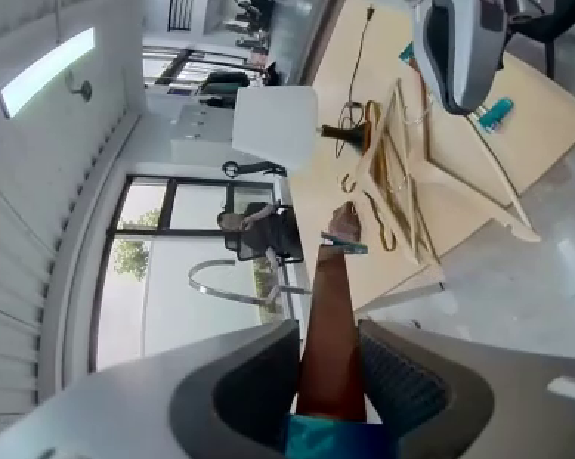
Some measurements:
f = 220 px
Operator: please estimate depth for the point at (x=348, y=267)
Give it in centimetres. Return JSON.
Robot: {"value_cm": 67.9}
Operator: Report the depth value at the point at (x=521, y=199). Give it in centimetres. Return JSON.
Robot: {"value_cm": 20.7}
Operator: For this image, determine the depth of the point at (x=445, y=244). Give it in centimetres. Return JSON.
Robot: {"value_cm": 34.5}
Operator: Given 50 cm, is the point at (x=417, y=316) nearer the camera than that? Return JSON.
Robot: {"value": false}
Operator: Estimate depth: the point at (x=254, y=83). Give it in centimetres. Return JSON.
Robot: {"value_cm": 418.9}
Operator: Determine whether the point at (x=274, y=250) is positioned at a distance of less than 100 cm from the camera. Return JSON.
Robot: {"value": false}
